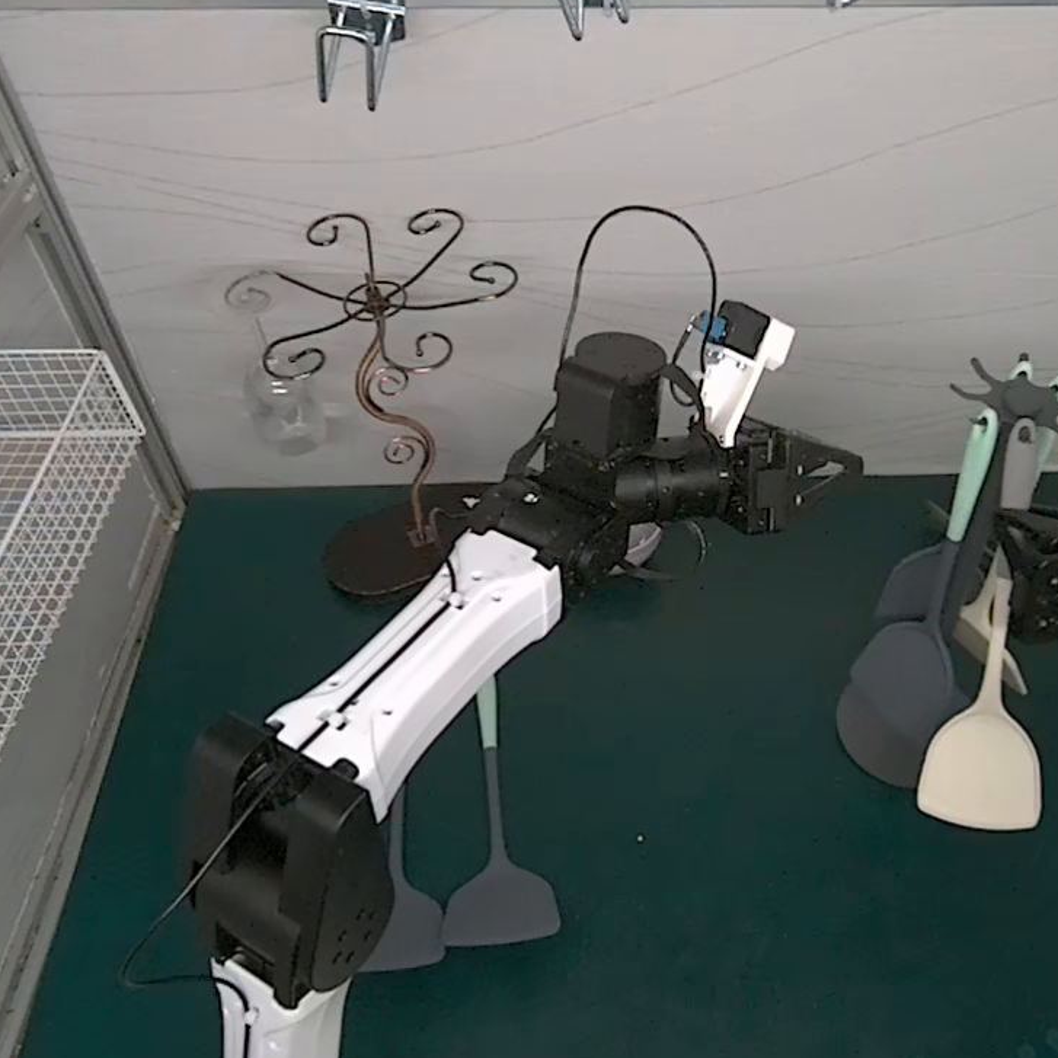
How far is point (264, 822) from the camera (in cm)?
54.9
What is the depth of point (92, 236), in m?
1.009
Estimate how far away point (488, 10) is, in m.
0.855
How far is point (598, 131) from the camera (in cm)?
92.8
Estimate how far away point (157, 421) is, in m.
1.172
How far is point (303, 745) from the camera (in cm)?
51.0
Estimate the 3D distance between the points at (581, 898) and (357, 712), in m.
0.436
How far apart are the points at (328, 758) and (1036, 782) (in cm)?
54.2
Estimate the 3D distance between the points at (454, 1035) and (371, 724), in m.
0.443
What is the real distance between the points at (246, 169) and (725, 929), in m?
0.801
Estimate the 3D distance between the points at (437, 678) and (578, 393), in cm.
19.5
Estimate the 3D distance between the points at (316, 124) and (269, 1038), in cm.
73.8
